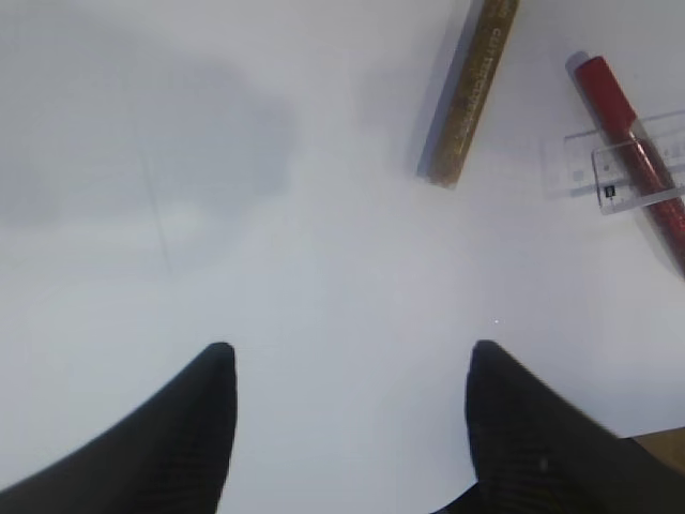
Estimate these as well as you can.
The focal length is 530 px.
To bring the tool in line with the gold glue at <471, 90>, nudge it right.
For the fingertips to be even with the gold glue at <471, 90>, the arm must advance 127 millimeters.
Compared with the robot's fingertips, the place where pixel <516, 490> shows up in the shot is lower.
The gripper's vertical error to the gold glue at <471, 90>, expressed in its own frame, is 52 millimeters up.
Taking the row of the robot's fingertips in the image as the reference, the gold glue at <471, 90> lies above it.
